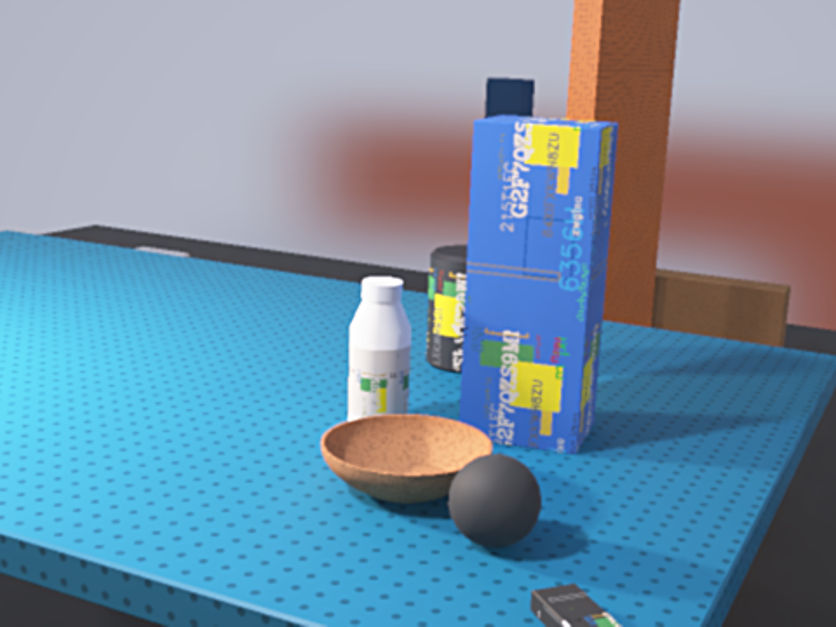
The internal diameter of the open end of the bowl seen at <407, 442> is 11.3 cm.
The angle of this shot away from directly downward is 76 deg.
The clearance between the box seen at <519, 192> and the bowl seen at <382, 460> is 5.2 cm.
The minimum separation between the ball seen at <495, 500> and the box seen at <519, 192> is 14.3 cm.
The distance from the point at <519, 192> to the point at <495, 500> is 25.4 cm.
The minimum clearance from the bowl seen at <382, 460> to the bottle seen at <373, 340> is 3.9 cm.
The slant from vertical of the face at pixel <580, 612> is 90 deg.
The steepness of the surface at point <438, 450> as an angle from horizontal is 41 deg.
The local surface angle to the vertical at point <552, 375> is 0 deg.
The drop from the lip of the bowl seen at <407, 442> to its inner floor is 2.7 cm.
